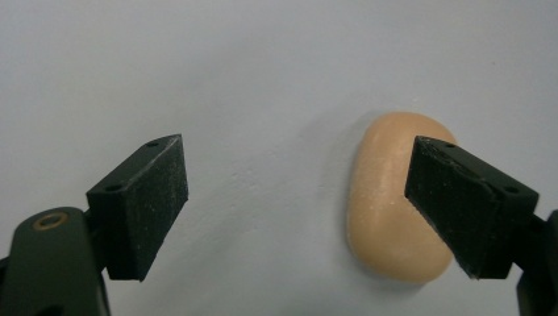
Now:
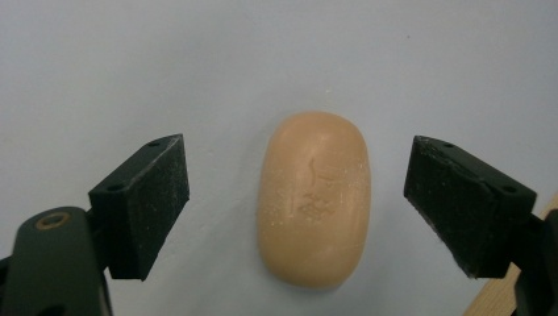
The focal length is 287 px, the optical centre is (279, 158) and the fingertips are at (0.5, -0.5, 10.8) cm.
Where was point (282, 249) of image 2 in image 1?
[379, 234]
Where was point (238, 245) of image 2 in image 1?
[321, 231]
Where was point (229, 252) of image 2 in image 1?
[311, 236]
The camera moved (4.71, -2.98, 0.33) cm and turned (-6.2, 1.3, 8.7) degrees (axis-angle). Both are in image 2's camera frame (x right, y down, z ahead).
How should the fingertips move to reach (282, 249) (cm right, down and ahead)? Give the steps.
Match in image 1: (379, 234)
Lens distortion: small
Without the rotation = (379, 234) rotated by (6.2, -1.3, -8.7) degrees = (378, 186)
Parallax in x = 378 - 282 = 96 px
Pixels from centre = 378 - 279 = 99 px
Depth = (focal length · move right - pixels from centre · move ahead) / parallax = (287 · 4.71 - 99 · 0.33) / 96 = (1351.77 - 32.67) / 96 = 1319.1 / 96 = 13.7 cm
Right of the camera = (x - centre x) · depth / focal length = (282 - 279) · 13.7 / 287 = 0.1 cm
Down from the camera = (y - centre y) · depth / focal length = (249 - 158) · 13.7 / 287 = 4.3 cm
Offset = (right, down, depth) - fingertips = (0.1, 4.3, 13.7) - (0.5, -0.5, 10.8) = (-0.4, 4.8, 2.9) cm
Between the fingers? no
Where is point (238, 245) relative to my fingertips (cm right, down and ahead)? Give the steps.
Match in image 1: (321, 231)
Lens distortion: small
Without the rotation = (321, 231) rotated by (6.2, -1.3, -8.7) degrees = (322, 192)
Parallax in x = 322 - 238 = 84 px
Pixels from centre = 322 - 279 = 43 px
Depth = (focal length · move right - pixels from centre · move ahead) / parallax = (287 · 4.71 - 43 · 0.33) / 84 = (1351.77 - 14.19) / 84 = 1337.58 / 84 = 15.9 cm
Right of the camera = (x - centre x) · depth / focal length = (238 - 279) · 15.9 / 287 = -2.3 cm
Down from the camera = (y - centre y) · depth / focal length = (245 - 158) · 15.9 / 287 = 4.8 cm
Offset = (right, down, depth) - fingertips = (-2.3, 4.8, 15.9) - (0.5, -0.5, 10.8) = (-2.8, 5.3, 5.1) cm
Between the fingers? no
